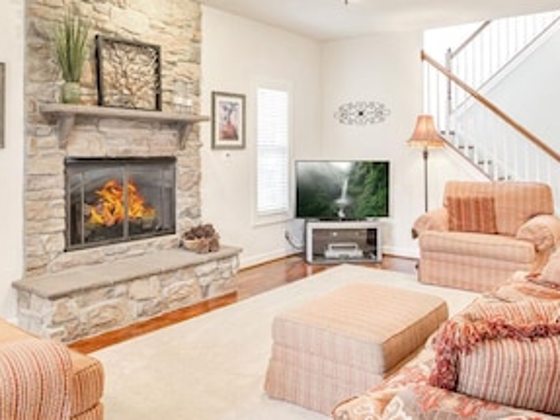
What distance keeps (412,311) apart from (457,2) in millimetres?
3338

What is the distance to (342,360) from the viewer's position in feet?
8.32

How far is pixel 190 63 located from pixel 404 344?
3351 mm

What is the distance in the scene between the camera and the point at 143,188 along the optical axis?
4.61 m

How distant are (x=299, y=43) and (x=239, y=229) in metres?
2.39

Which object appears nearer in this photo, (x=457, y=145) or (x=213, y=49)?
(x=213, y=49)

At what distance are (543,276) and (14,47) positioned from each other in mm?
3742

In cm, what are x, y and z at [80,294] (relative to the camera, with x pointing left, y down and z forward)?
(133, 54, 365)

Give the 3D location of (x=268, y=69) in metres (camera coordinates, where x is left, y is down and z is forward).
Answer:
(0.13, -1.60, 5.81)

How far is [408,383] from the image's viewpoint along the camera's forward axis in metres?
1.45

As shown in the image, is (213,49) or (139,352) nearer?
(139,352)

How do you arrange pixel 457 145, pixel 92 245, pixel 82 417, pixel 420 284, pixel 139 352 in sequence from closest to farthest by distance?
pixel 82 417 → pixel 139 352 → pixel 92 245 → pixel 420 284 → pixel 457 145

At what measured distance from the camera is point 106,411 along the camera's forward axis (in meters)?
2.68

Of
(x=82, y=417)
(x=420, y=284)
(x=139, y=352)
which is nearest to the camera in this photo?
(x=82, y=417)

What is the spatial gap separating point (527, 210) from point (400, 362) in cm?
296

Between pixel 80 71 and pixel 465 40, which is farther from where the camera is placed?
pixel 465 40

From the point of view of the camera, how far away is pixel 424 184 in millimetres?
6122

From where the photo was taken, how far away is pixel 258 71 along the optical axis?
569 cm

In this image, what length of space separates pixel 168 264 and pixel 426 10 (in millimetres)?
3478

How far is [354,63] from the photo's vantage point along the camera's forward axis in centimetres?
642

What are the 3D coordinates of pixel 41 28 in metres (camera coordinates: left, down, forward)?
(1.71, -1.32, 3.71)

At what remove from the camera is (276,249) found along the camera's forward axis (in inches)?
239

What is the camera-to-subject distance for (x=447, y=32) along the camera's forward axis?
6647 millimetres
